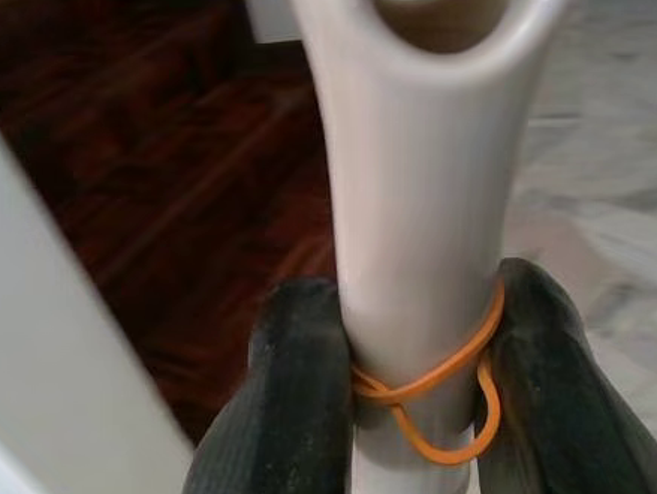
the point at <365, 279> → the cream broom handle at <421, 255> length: 8 millimetres
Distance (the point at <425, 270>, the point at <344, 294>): 13 millimetres
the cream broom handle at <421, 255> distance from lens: 68 millimetres
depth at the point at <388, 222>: 67 millimetres
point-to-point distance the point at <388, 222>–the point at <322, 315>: 18 millimetres
